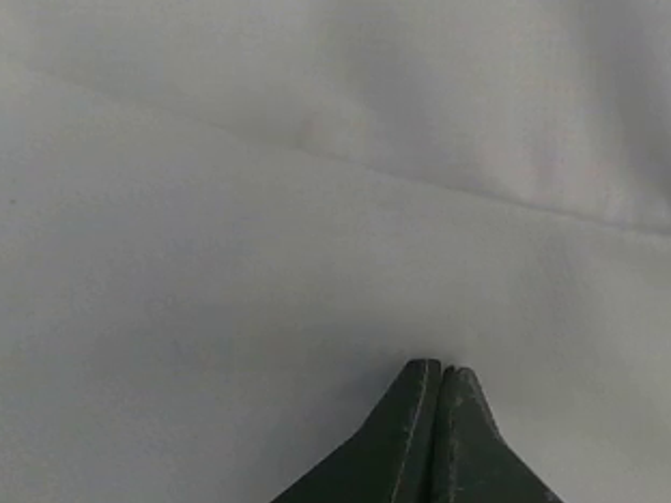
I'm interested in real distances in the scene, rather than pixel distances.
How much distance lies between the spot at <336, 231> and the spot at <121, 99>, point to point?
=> About 3.9 centimetres
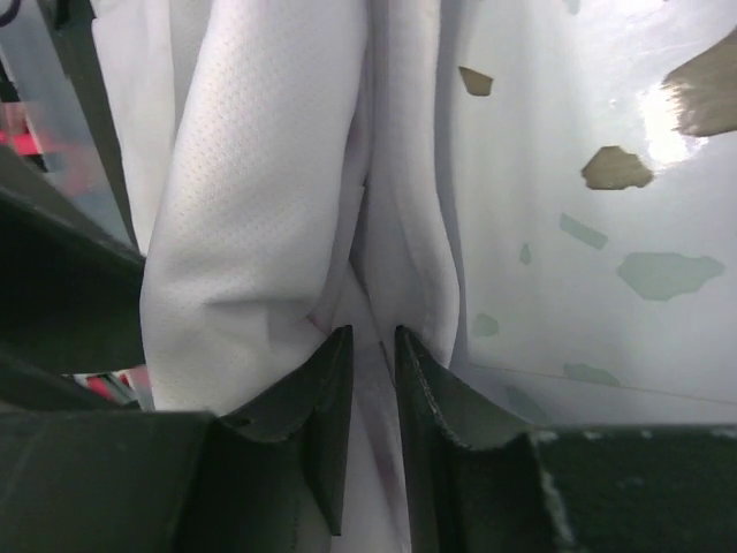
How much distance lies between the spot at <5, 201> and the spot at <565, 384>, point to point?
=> About 12.8 centimetres
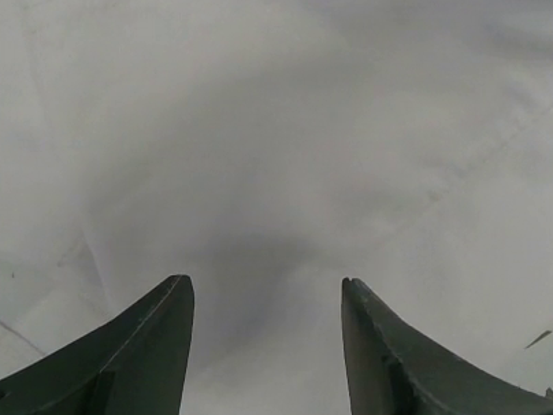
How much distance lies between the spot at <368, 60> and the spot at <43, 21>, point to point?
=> About 10.3 centimetres
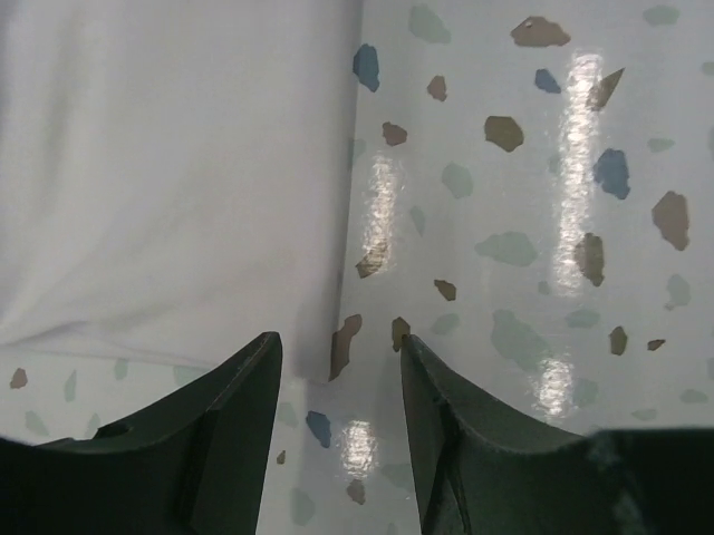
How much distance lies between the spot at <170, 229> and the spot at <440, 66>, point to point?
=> About 13.2 centimetres
